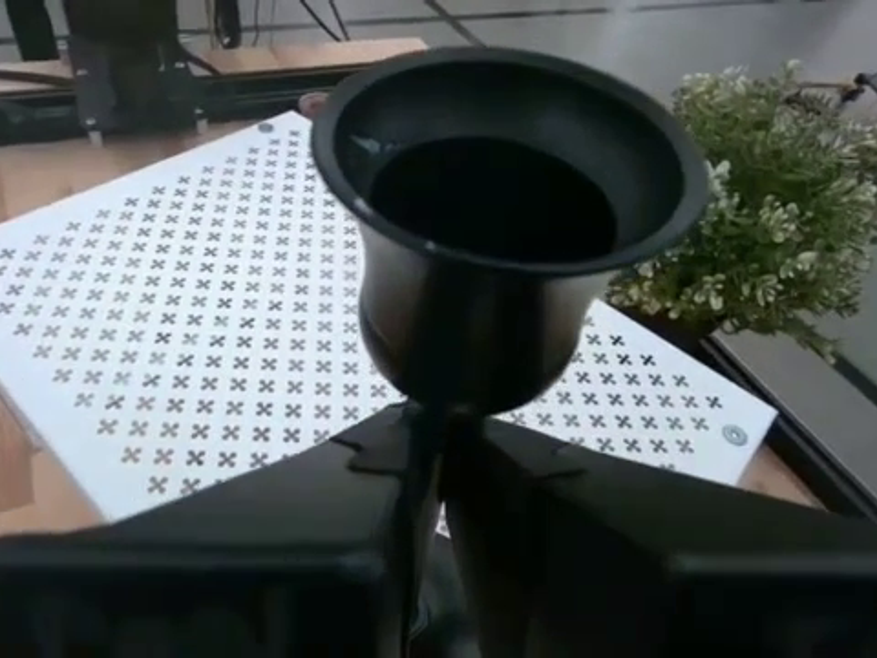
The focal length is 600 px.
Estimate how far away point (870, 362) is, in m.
1.888
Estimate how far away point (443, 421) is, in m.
0.084
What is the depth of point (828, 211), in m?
0.327
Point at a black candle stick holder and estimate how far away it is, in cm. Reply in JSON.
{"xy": [505, 203], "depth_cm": 8.8}
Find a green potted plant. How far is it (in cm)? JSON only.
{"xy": [803, 174], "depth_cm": 33.1}
